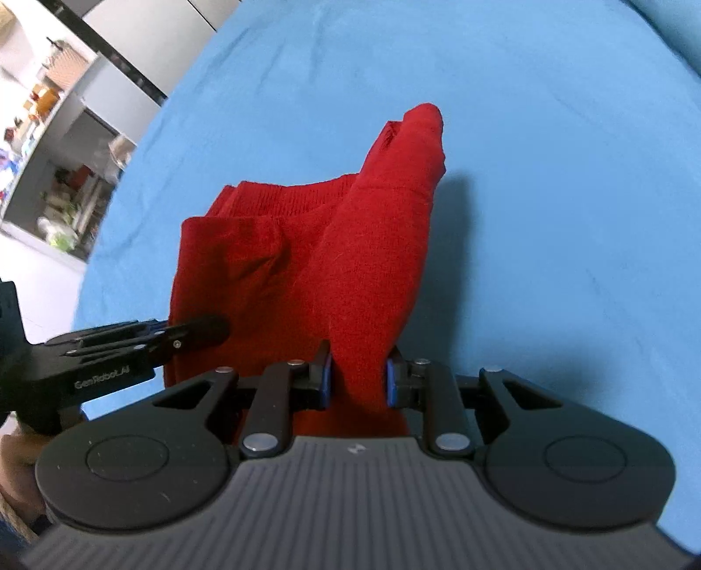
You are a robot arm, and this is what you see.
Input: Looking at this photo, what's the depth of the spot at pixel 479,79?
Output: 11.6 inches.
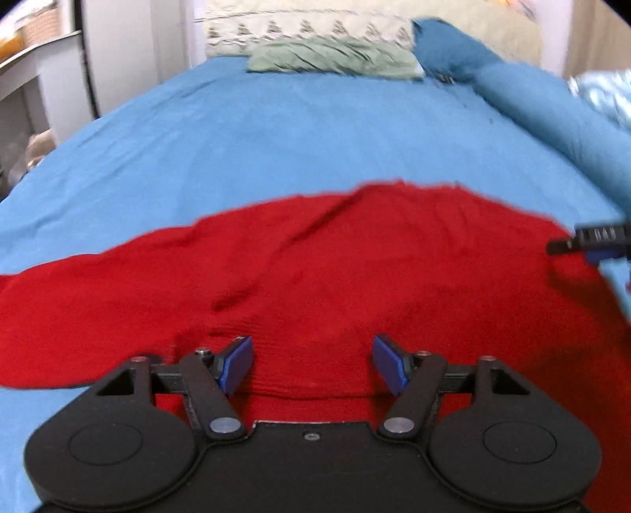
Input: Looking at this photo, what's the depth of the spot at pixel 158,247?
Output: 8.9 inches.
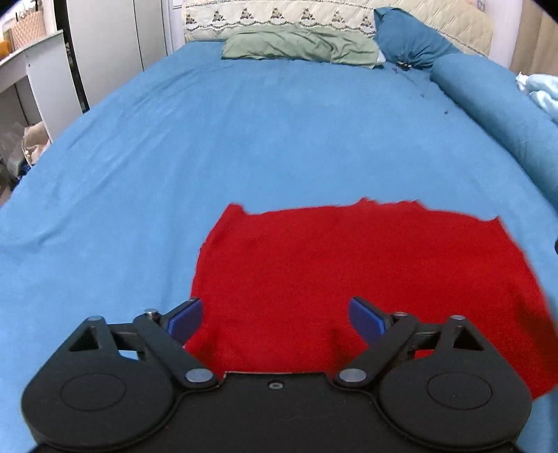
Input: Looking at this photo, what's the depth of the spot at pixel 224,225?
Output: 10.6 inches.
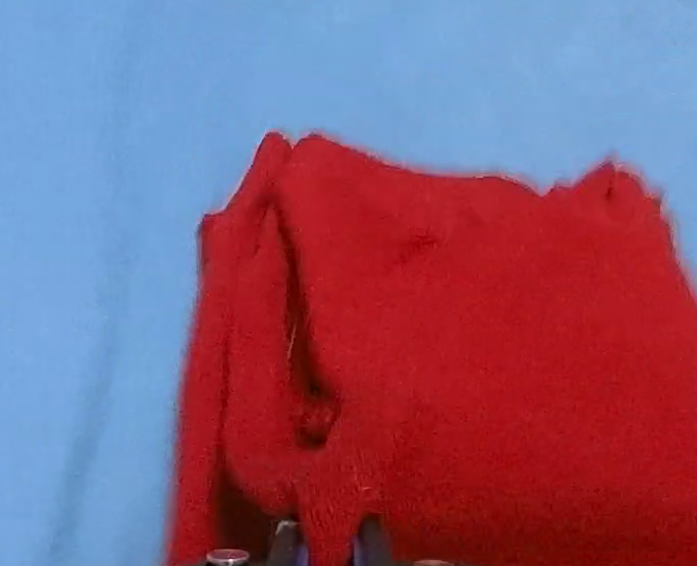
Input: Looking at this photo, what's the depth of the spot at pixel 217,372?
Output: 9.8 inches.
